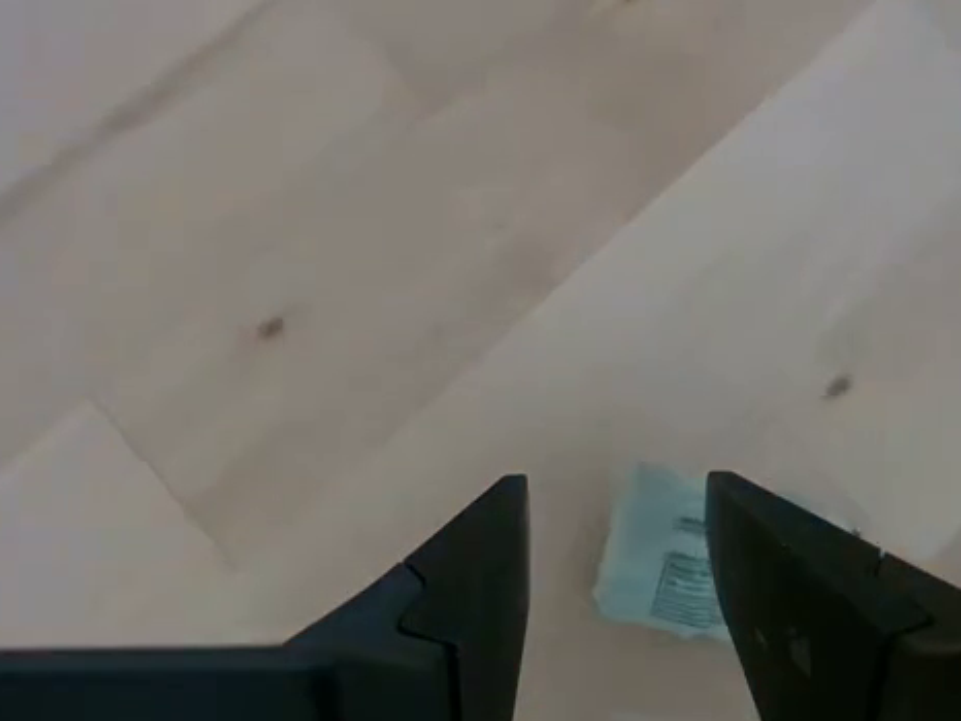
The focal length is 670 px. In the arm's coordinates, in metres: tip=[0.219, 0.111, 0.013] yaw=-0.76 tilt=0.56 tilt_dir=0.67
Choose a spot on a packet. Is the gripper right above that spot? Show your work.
Packet: pixel (667, 561)
Going straight down, the gripper lands at: (592, 498)
Error right in the picture ≈ 0.012 m
Error up in the picture ≈ -0.012 m
Picture right, in the arm's axes = (cos(yaw), sin(yaw)) = (cos(-0.76), sin(-0.76)) = (0.725, -0.689)
Picture up, in the arm's axes = (-sin(yaw), cos(yaw)) = (0.689, 0.725)
Move = error right × picture right + error up × picture up = 0.012 × (0.725, -0.689) + (-0.012) × (0.689, 0.725) = (0.000, -0.017) m
Goal = tip + move = (0.219, 0.111) + (0.000, -0.017) = (0.219, 0.094) m
Length of the move = √(0.000² + (-0.017)²) = 0.017 m
Lined up (within 0.02 m)? 0.017 < 0.02, so yes
